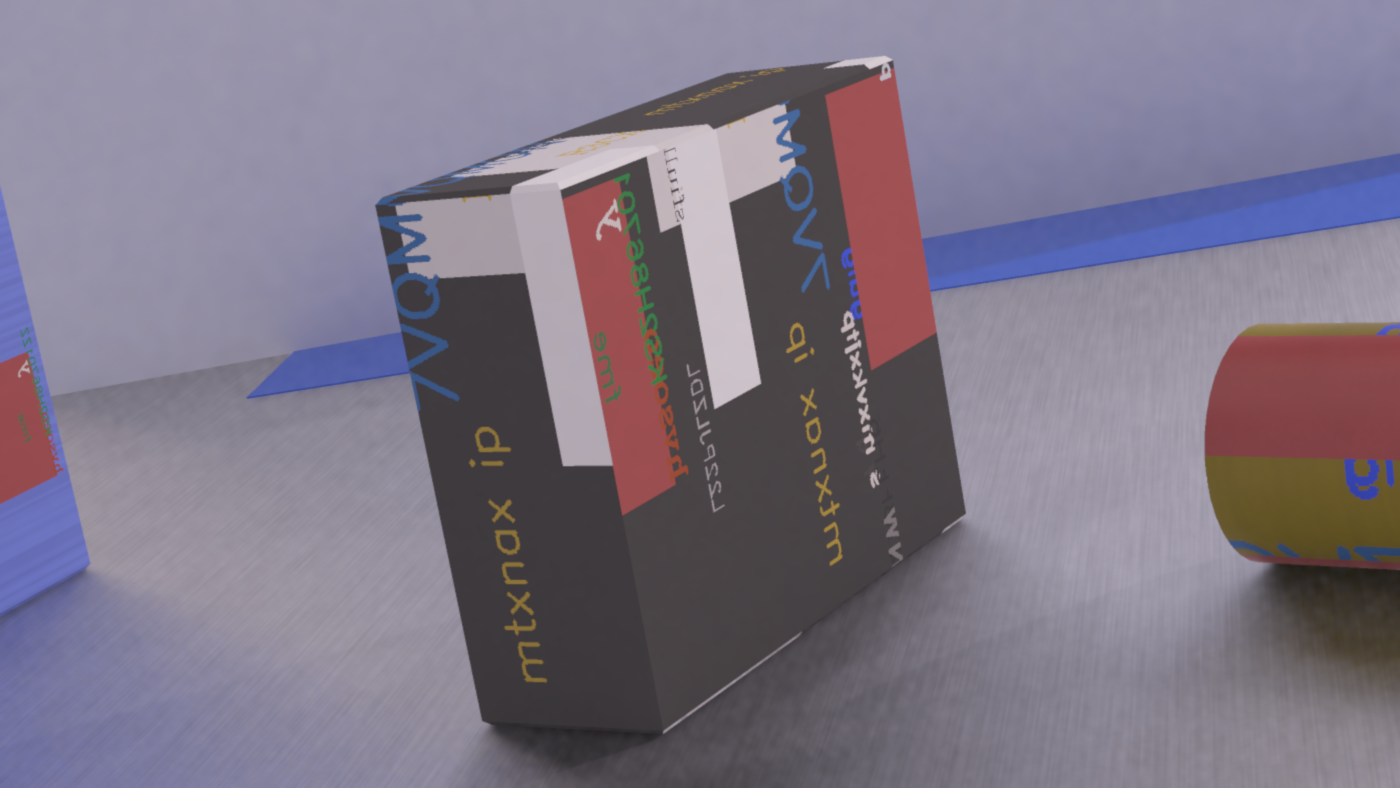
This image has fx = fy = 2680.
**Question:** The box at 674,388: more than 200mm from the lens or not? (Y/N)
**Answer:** Y

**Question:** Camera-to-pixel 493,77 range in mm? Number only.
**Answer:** 643

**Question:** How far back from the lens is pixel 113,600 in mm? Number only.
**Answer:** 461

